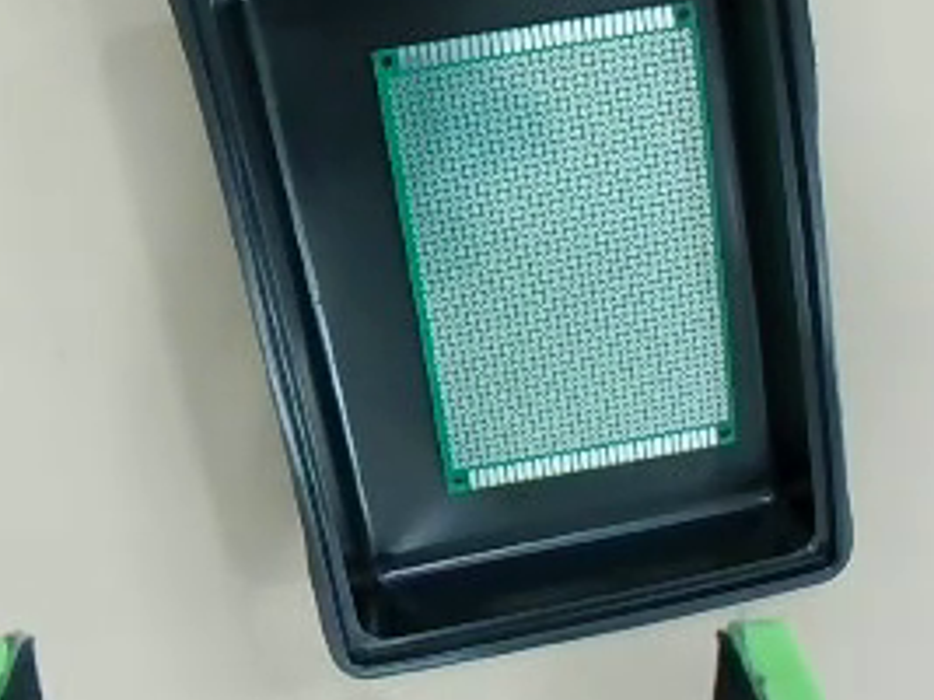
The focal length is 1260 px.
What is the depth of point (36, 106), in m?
0.301
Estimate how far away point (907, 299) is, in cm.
32.1
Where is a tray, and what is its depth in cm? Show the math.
Position in the image: (278, 292)
Edges: (254, 310), (821, 202)
Size in the image = sqrt((821 - 254)^2 + (310 - 202)^2) = 577 px
Real size: about 13.4 cm
Depth = focal length * real size / size in the image = 1260 * 13.4 / 577 = 29.3 cm
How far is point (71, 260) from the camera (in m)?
0.313
